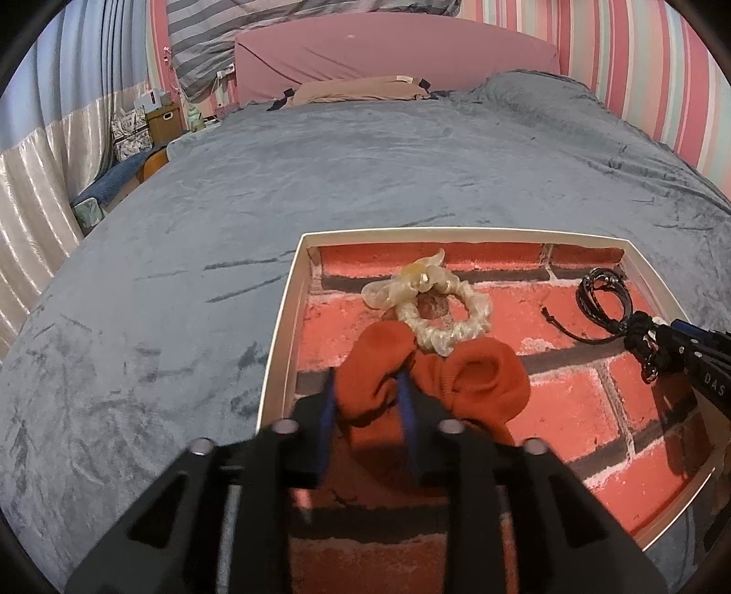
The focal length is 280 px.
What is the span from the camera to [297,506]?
104mm

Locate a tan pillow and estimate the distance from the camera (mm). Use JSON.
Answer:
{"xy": [357, 89], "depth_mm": 1093}

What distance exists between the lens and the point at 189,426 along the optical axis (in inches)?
5.18

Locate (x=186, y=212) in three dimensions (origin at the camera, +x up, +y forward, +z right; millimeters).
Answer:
(125, 330, -259)

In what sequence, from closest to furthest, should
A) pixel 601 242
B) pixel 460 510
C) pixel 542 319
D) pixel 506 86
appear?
1. pixel 460 510
2. pixel 542 319
3. pixel 601 242
4. pixel 506 86

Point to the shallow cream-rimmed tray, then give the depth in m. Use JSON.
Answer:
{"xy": [278, 329], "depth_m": 0.139}

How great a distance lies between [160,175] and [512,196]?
77.6 centimetres

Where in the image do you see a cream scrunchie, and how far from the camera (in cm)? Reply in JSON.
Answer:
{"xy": [434, 301], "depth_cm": 18.5}

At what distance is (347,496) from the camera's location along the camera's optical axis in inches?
4.26

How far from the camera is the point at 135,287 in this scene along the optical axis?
224mm

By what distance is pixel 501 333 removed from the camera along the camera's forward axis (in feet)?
0.559

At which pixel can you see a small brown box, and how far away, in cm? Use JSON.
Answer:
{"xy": [162, 121], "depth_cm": 119.1}

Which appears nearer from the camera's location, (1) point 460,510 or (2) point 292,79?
(1) point 460,510

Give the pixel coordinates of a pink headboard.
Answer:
(389,50)

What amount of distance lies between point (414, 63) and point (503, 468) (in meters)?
1.717

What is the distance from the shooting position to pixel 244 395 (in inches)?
5.83

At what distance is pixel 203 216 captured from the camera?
0.313m

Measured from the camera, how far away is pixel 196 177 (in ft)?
1.441

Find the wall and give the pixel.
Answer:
(640, 60)

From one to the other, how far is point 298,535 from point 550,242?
0.901 ft

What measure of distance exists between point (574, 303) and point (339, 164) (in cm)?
36.6

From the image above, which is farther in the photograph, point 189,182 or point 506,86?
point 506,86

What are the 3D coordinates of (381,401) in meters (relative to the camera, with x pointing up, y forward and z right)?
(-0.038, 0.100, 0.005)
